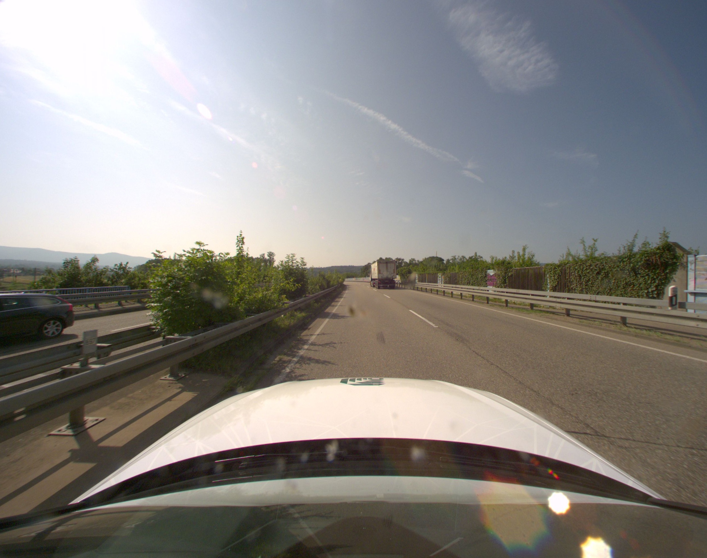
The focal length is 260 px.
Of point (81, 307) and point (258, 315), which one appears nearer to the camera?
point (258, 315)

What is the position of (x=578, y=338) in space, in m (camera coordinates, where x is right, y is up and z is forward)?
(5.26, -1.44, 6.32)

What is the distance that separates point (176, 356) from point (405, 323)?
669cm

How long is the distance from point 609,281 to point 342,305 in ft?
39.6

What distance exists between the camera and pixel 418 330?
7640mm

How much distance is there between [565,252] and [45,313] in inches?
830

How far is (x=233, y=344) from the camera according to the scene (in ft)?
18.8

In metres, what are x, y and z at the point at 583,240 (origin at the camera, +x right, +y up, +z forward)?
(10.31, 1.66, 12.13)

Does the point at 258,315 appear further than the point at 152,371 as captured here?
Yes

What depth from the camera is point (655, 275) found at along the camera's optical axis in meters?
9.06

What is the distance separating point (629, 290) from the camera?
995 cm

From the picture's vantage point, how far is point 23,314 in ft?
24.8

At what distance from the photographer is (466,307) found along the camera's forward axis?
41.9 feet

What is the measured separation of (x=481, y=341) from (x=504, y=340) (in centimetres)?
49

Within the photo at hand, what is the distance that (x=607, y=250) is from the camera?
11.1m

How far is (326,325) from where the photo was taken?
29.4 feet

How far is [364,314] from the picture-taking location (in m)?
11.3

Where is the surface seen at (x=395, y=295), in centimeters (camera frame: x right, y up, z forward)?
(307, -151, 2187)

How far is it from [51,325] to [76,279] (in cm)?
1596

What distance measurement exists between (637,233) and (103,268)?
34.1 m

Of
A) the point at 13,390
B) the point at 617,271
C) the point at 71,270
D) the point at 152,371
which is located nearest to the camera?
the point at 13,390

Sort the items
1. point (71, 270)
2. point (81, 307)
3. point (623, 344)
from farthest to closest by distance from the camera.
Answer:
point (71, 270) > point (81, 307) > point (623, 344)

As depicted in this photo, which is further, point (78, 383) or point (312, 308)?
point (312, 308)
